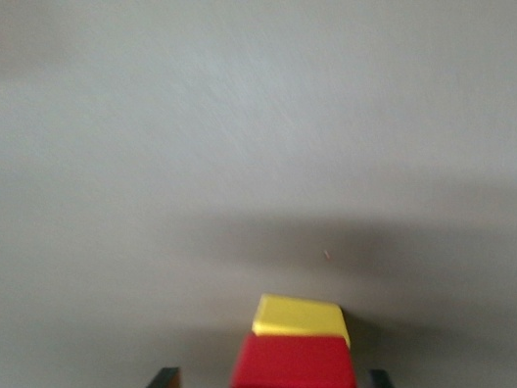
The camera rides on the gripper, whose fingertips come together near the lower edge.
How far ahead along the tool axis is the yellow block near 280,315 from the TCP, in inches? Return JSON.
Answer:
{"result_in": 2.4}
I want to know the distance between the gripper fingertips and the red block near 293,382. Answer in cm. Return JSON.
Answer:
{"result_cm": 1.0}
